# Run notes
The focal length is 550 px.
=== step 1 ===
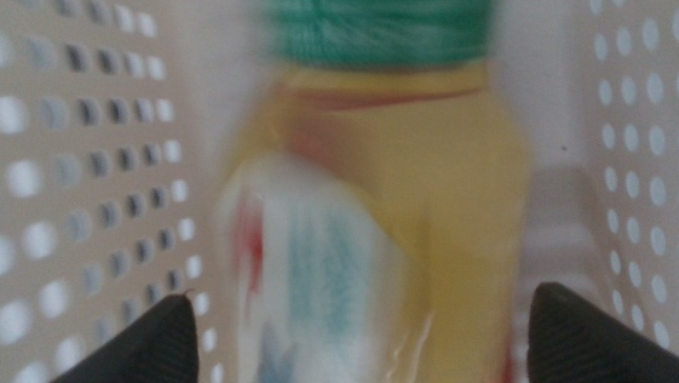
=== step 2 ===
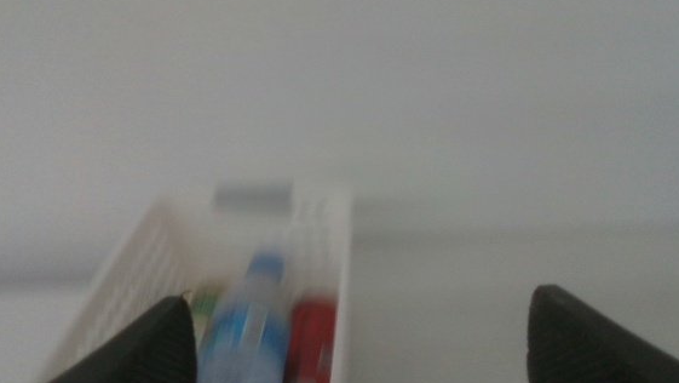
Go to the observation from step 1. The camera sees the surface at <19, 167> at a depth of 5.8 in.
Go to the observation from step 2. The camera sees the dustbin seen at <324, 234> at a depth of 20.1 in.
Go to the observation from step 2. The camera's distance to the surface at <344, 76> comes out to 20.8 in.
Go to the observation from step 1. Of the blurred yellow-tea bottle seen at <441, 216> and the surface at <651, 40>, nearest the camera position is the surface at <651, 40>.
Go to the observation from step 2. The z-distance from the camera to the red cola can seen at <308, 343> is 17.4 in.
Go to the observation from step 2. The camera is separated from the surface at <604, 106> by 21.4 in.
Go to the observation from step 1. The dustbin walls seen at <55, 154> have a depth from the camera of 6.3 in.
